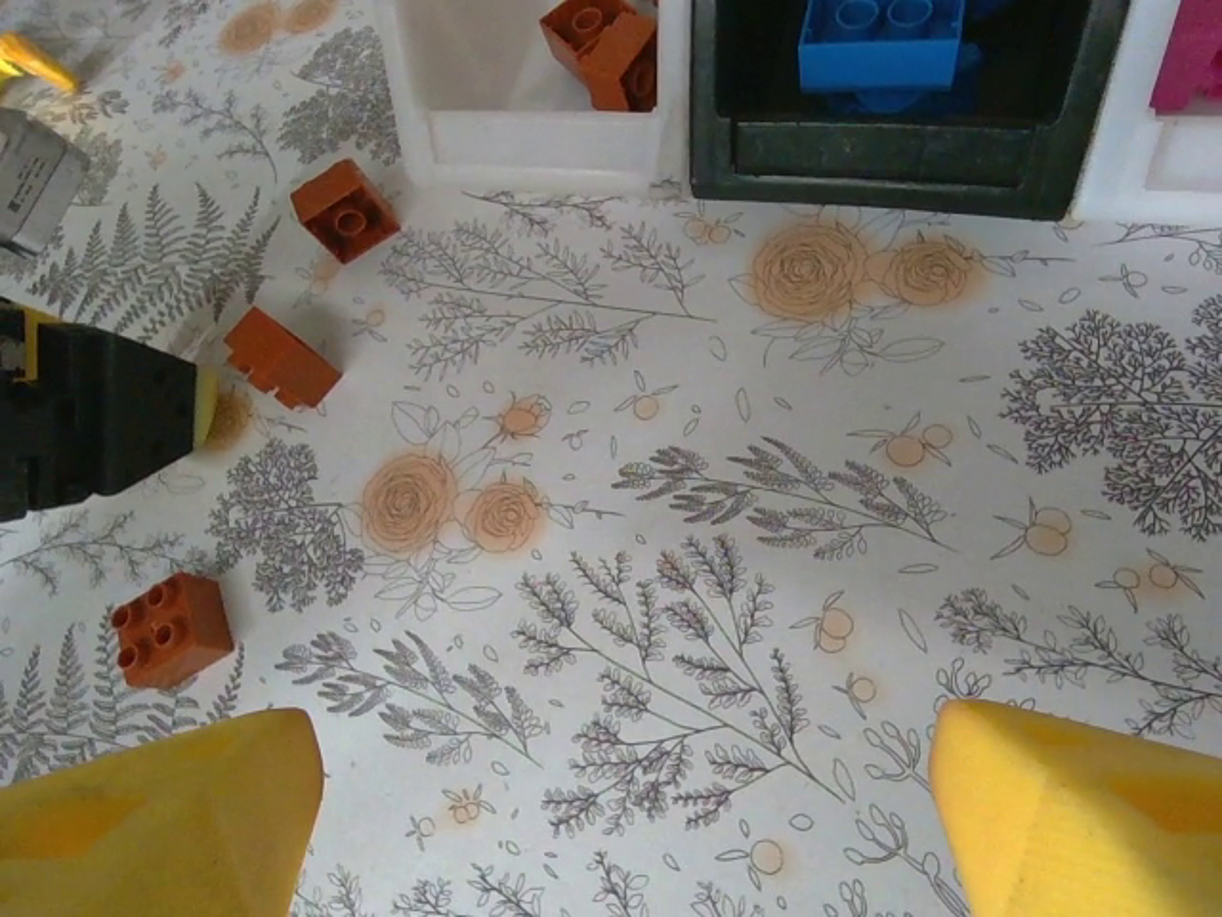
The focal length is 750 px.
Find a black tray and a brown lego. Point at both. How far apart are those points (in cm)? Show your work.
Black tray: at (766, 142), depth ≈ 24.7 cm
Brown lego: at (172, 629), depth ≈ 26.6 cm
Gap in the image plane ≈ 26.8 cm
Depth gap = 26.6 − 24.7 = 1.9 cm
Total distance = √(gap in the image plane² + depth gap²) = √(26.8² + 1.9²) = 26.9 cm
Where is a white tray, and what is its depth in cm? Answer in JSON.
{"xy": [493, 119], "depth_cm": 28.1}
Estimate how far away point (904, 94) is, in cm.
24.4
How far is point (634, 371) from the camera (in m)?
0.278
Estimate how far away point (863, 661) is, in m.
0.222
